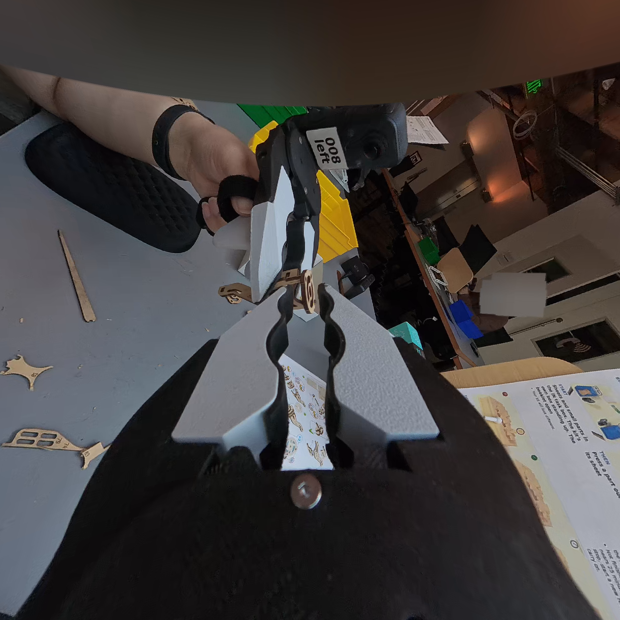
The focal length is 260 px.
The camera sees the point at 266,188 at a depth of 168 millimetres.
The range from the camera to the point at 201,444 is 62 millimetres.
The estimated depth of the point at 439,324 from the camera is 1824 millimetres.
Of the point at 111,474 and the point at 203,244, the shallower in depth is the point at 111,474.
